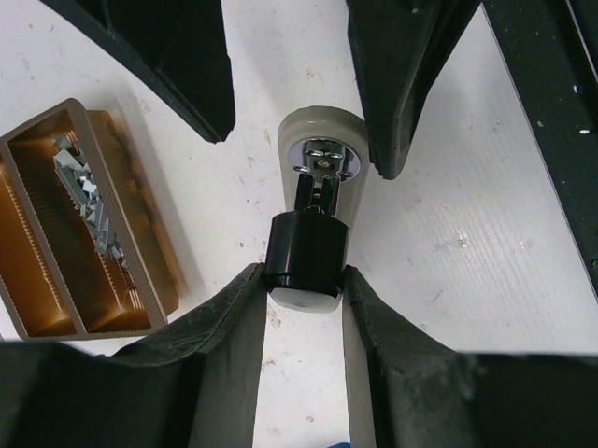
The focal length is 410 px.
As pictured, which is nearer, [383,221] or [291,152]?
[291,152]

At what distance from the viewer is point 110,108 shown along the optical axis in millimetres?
360

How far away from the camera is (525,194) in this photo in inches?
8.84

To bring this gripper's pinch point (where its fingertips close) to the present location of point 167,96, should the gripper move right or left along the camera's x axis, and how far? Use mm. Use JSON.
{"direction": "left", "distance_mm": 46}

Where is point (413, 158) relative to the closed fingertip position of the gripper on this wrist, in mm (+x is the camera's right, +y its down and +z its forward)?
(69, -60, 100)

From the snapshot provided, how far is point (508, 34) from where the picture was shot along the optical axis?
209 millimetres

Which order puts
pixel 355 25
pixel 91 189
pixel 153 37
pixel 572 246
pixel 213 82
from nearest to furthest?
pixel 355 25
pixel 153 37
pixel 213 82
pixel 572 246
pixel 91 189

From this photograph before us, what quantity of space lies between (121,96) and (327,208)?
0.934 ft

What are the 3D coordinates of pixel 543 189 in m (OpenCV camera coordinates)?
(0.138, -0.019, 0.220)

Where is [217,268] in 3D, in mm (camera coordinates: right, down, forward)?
(-70, 39, 355)

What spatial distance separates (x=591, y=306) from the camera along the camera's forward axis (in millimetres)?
223

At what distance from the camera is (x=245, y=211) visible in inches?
12.71

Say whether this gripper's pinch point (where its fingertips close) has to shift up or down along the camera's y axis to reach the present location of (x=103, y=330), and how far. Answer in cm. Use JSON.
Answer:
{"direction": "down", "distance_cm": 8.2}

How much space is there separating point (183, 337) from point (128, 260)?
27.2 centimetres

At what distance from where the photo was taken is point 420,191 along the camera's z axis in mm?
253

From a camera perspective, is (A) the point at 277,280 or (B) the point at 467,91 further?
(B) the point at 467,91

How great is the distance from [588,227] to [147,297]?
31.3cm

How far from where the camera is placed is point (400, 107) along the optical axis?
0.330ft

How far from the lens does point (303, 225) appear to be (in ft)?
0.422

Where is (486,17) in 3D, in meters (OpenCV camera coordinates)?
(0.100, -0.111, 0.211)

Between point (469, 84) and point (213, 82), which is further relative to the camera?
point (469, 84)

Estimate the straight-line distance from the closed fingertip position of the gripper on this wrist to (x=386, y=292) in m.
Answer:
0.151

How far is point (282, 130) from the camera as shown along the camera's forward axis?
0.493 ft

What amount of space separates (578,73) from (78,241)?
422mm

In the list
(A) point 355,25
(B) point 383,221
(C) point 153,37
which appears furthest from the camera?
(B) point 383,221

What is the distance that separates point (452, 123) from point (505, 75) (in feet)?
0.121

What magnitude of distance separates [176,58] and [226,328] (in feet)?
0.295
